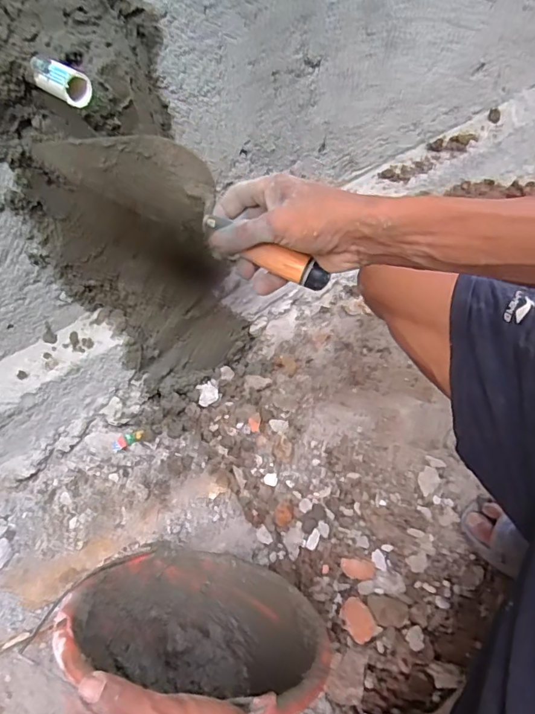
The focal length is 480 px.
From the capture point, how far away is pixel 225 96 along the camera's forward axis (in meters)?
0.582

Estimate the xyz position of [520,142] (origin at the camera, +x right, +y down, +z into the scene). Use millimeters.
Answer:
(515, -436, 978)

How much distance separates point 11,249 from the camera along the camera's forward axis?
53.5 cm

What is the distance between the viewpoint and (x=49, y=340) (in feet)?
2.084

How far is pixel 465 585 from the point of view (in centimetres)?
63.3

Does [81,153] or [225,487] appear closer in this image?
[81,153]

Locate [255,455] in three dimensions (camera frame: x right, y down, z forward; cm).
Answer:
(-1.8, 15.2, 74.0)

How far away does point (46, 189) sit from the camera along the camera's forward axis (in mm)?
519

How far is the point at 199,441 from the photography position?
2.422ft

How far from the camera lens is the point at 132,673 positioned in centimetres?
50.6

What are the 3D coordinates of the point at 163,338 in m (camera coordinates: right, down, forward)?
(-0.150, -0.027, 0.693)

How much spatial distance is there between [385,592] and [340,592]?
0.194ft

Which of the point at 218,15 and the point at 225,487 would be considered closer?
the point at 218,15

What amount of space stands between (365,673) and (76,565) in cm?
37.9

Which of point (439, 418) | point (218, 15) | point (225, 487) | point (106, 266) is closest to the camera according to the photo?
point (218, 15)

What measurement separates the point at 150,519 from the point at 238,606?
173 mm

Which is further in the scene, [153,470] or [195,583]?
[153,470]

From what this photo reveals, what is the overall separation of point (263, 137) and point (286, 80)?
7.4 cm

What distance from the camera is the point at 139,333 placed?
66.9cm

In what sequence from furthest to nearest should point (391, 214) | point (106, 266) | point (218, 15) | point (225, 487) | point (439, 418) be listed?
point (439, 418), point (225, 487), point (106, 266), point (218, 15), point (391, 214)

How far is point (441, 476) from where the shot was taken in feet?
2.371

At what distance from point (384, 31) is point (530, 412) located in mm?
558

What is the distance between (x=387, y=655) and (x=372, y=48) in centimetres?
80.8
